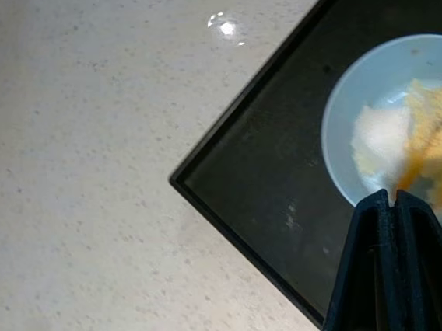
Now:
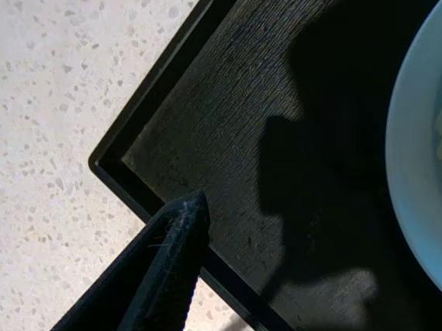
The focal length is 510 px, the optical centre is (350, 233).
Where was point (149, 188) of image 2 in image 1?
[198, 198]
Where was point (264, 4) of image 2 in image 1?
[269, 101]
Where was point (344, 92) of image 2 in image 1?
[308, 139]
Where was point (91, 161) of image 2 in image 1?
[170, 179]
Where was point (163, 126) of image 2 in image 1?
[210, 163]
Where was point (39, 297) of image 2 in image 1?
[116, 279]
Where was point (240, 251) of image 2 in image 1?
[248, 231]
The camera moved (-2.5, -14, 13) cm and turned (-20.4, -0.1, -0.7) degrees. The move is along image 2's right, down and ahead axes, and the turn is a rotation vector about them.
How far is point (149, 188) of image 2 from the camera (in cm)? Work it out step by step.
Match in image 1: (198, 198)
Lens distortion: small
Without the rotation = (198, 198) rotated by (20.4, 0.1, 0.7) degrees = (186, 0)
Parallax in y = 0 - 188 = -188 px
Pixels from centre = 0 - 233 = -233 px
Depth = (focal length × move down - pixels from centre × move ahead) / parallax = (510 × (-14) - (-233) × 13) / (-188) = (-7140 - (-3029)) / (-188) = -4111 / (-188) = 21.9 cm
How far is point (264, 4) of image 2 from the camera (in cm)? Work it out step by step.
Match in image 1: (269, 101)
Lens distortion: small
Without the rotation = (269, 101) rotated by (20.4, 0.1, 0.7) degrees = (259, -124)
Parallax in y = -124 - 4 = -128 px
Pixels from centre = -124 - 233 = -357 px
Depth = (focal length × move down - pixels from centre × move ahead) / parallax = (510 × (-14) - (-357) × 13) / (-128) = (-7140 - (-4641)) / (-128) = -2499 / (-128) = 19.5 cm
